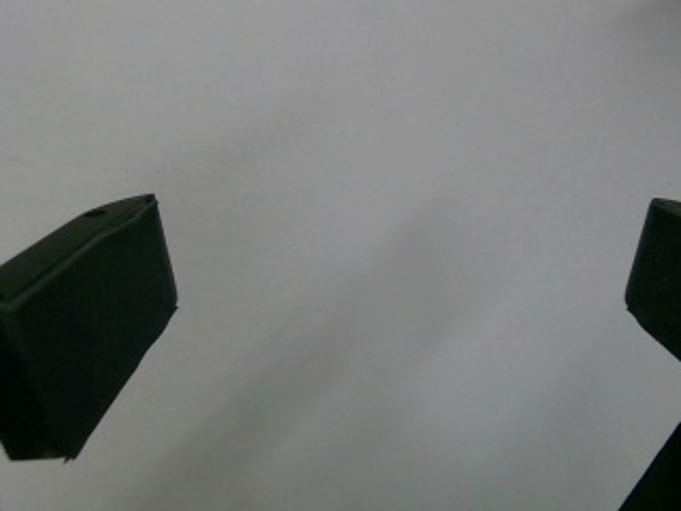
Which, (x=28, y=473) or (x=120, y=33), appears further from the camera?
(x=120, y=33)

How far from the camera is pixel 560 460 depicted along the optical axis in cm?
14.6

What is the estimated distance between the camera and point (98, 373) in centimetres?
7.2

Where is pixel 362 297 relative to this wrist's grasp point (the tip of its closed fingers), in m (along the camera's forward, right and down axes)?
(0.059, -0.005, 0.019)

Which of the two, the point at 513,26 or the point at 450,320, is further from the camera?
the point at 513,26

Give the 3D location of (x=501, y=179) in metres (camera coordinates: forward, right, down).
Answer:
(0.191, 0.068, -0.032)

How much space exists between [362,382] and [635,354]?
0.102 m

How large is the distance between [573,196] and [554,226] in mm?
19

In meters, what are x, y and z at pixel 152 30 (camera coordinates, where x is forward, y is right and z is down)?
(0.214, -0.084, -0.101)

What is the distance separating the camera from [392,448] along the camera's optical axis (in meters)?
0.146

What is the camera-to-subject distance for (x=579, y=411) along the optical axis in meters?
0.153

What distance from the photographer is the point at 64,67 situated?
0.202 meters

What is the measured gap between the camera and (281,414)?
149 millimetres

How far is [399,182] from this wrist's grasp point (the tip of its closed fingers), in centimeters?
8.5

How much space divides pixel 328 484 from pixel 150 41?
0.644ft

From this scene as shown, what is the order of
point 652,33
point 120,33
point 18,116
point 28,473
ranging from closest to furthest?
point 28,473 < point 18,116 < point 120,33 < point 652,33

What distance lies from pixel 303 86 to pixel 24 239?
122mm

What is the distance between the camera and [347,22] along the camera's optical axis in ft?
0.733

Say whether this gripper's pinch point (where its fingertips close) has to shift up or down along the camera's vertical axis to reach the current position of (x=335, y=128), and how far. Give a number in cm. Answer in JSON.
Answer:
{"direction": "up", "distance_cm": 4.9}

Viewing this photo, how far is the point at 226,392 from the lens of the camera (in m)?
0.151

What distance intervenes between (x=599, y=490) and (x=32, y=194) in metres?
0.221

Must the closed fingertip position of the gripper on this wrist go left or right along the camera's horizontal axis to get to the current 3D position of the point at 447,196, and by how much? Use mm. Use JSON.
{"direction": "right", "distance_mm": 31}

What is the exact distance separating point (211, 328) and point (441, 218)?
9.5cm

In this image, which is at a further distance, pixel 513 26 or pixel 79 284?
pixel 513 26

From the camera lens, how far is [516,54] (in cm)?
22.3

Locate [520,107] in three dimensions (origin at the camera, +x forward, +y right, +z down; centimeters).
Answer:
(20.8, 8.4, -6.9)

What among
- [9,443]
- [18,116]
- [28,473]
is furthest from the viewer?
[18,116]
